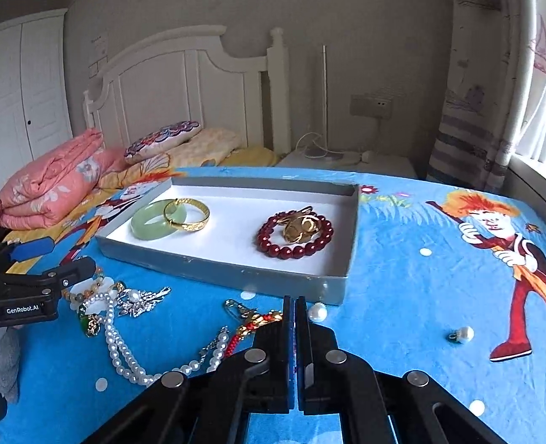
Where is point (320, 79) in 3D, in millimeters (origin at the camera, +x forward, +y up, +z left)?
(965, 599, -185)

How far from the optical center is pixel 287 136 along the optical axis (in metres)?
1.101

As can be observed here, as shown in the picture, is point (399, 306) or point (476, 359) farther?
point (399, 306)

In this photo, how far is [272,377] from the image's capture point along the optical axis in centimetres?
6.8

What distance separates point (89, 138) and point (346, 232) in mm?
1320

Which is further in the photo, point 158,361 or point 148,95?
point 148,95

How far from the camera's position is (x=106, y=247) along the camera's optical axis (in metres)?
0.264

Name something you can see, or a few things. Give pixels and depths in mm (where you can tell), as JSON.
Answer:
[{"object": "silver brooch", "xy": [142, 298], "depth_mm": 208}, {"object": "grey tray", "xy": [214, 270], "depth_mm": 213}, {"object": "green jade bangle", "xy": [155, 230]}, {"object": "red cord charm", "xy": [254, 325]}, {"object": "pearl necklace", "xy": [121, 355]}, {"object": "dark red bead bracelet", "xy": [294, 251]}]

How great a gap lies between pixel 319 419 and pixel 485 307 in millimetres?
172

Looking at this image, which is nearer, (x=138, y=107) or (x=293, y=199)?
(x=293, y=199)

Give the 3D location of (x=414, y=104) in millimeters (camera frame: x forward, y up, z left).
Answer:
(872, 492, -565)

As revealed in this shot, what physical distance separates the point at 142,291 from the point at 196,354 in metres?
0.090

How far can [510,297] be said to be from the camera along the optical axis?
0.534ft

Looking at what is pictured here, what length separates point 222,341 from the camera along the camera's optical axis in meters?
0.170

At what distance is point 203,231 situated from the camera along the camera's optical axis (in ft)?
0.999

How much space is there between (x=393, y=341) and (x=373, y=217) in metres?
0.175

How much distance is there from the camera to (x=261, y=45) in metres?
0.958

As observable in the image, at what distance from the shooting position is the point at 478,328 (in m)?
0.147
